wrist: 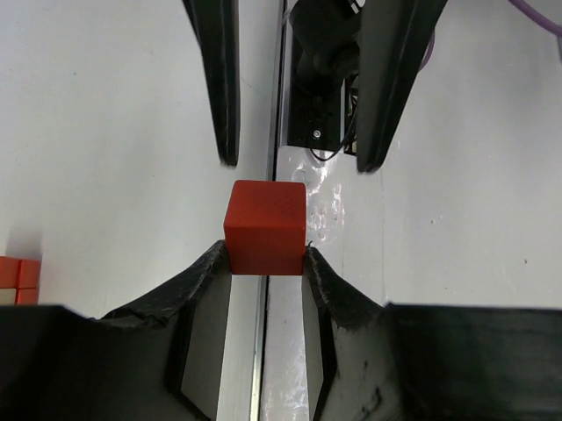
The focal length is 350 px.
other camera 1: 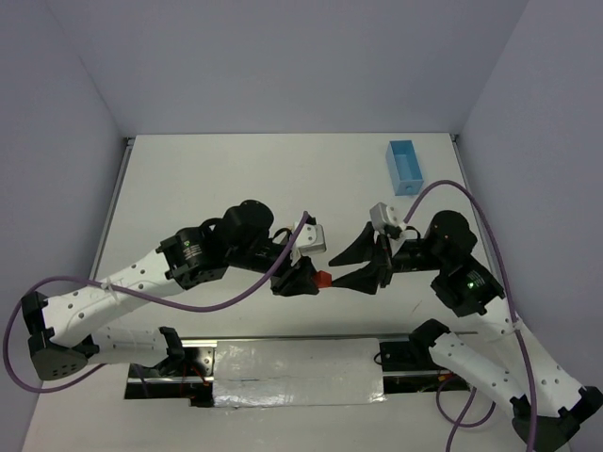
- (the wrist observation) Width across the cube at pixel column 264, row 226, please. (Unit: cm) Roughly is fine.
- 3 cm
